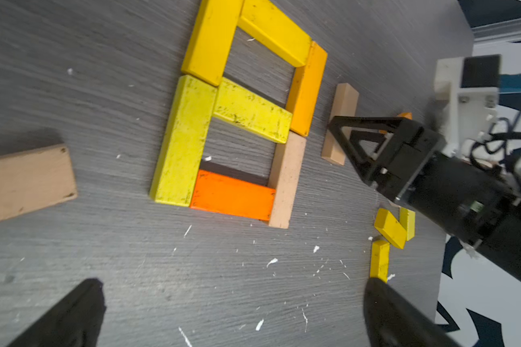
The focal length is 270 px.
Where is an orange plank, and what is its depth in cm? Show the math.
Pixel: (232, 198)
Edge pixels: (229, 214), (238, 179)
Span in the image = sqrt((238 - 229)**2 + (214 - 179)**2) = 36 px
Real span ~ 2.9 cm
Depth = focal length * real span / span in the image = 270 * 2.9 / 36 = 21.8 cm
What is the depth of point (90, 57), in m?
0.173
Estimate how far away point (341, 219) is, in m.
0.360
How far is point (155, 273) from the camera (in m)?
0.207
